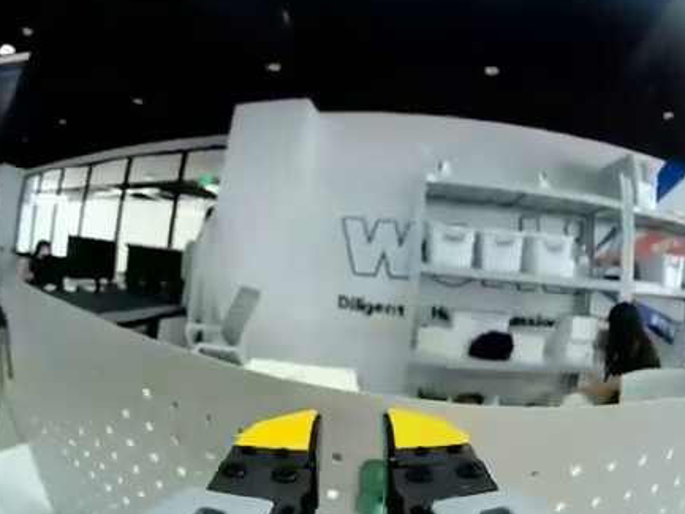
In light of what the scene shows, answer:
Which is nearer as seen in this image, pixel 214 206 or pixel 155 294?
pixel 214 206

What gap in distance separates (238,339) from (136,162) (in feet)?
11.23

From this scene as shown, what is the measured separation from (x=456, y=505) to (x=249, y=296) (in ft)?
7.19

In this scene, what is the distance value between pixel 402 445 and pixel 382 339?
2.58 meters

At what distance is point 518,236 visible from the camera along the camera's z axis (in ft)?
6.07

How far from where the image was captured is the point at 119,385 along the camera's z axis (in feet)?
0.61

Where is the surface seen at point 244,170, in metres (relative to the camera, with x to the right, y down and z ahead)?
(-0.833, -0.735, 2.697)

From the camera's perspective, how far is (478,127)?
250.5 cm

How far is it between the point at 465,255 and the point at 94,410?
1.95 metres

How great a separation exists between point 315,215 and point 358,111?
101.1cm

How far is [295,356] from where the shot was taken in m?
2.71

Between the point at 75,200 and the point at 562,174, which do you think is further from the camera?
the point at 75,200

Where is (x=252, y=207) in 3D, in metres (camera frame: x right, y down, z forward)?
(-0.735, -0.398, 2.650)

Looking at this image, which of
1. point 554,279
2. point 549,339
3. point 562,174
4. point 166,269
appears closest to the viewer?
point 554,279

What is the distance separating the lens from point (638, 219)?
174.7cm

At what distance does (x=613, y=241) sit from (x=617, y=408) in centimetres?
283.7

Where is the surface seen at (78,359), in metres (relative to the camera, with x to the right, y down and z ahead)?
(-0.213, 0.082, 0.199)

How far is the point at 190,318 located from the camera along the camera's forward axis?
7.966 ft

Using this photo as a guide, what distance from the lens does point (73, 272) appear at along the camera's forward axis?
2131 mm

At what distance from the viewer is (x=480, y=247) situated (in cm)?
190.2

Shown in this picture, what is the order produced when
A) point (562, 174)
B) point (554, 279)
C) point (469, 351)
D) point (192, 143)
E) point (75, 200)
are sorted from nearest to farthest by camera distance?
point (554, 279) → point (469, 351) → point (562, 174) → point (192, 143) → point (75, 200)

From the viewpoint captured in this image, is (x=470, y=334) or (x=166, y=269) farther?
(x=166, y=269)

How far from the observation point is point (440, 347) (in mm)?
2012
